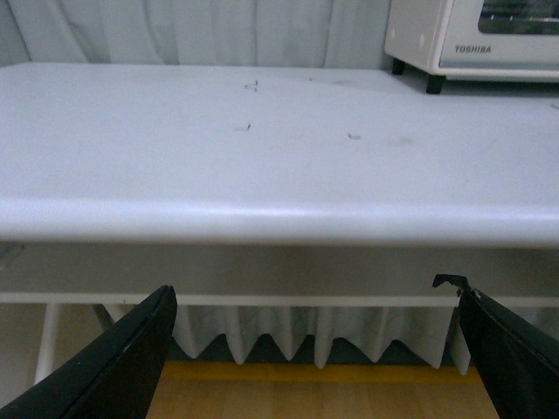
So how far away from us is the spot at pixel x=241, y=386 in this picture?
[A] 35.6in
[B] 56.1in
A
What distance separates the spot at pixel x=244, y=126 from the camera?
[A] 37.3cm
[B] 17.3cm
A
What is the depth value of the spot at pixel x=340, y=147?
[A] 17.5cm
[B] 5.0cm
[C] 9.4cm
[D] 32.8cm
D
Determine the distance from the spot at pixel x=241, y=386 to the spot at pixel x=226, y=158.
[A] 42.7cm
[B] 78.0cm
B
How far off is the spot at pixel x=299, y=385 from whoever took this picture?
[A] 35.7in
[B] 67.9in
A
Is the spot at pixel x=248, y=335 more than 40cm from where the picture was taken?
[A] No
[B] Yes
B
